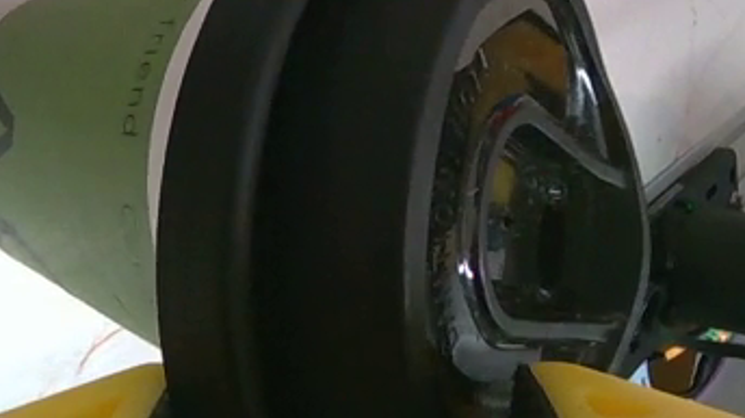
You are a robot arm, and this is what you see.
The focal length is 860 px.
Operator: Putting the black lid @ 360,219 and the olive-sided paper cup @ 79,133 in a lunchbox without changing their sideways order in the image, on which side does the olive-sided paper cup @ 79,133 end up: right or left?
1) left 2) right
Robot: 1)
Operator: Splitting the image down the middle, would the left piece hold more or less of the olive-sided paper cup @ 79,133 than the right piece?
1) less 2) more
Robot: 2)
